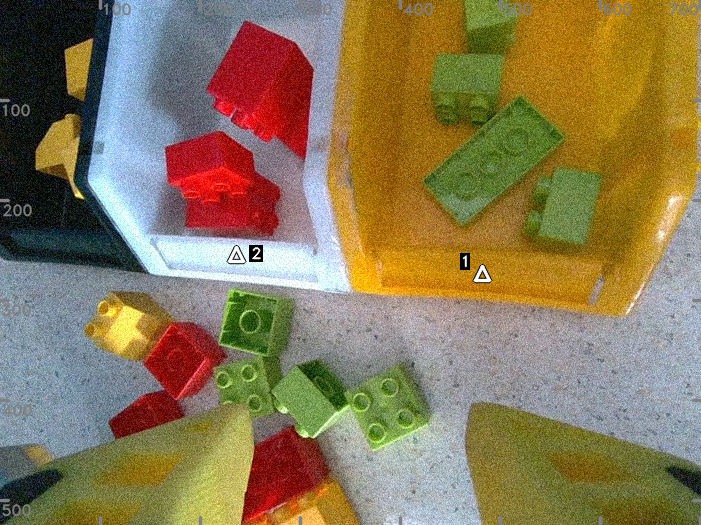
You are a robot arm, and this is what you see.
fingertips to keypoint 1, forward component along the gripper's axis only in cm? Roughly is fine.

9 cm along the approach axis.

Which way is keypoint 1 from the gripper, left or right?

Keypoint 1? right.

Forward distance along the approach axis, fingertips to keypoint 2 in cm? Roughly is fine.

About 13 cm.

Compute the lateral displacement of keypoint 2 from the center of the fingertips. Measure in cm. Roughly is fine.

Probably 6 cm left.

